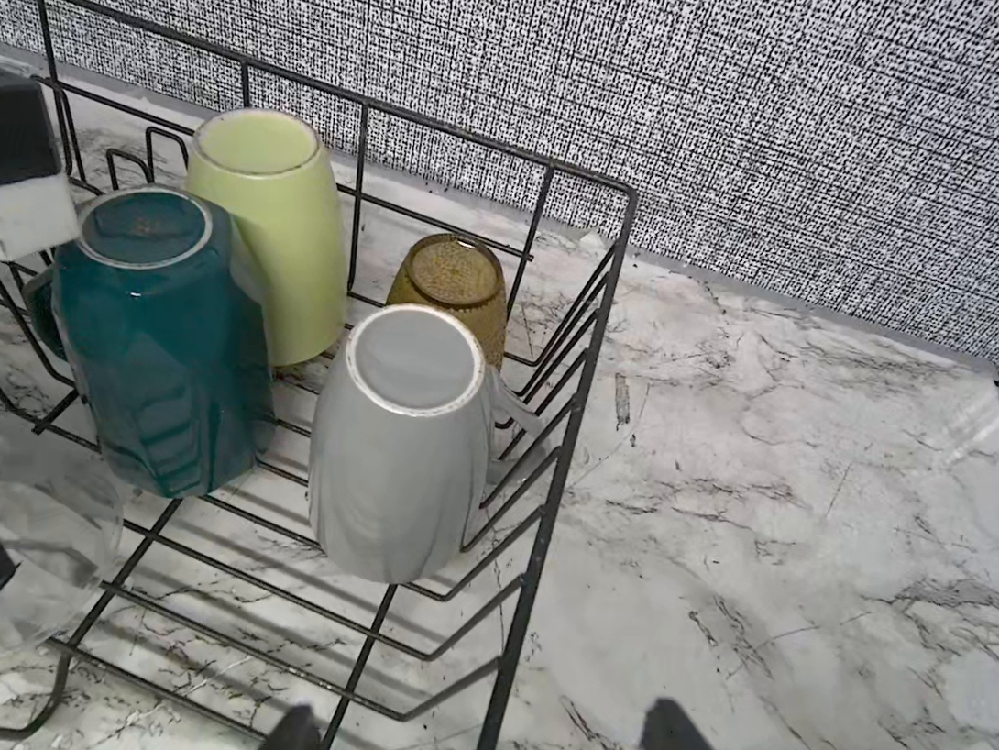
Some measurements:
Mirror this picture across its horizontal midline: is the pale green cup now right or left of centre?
Left.
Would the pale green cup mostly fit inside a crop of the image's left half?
Yes.
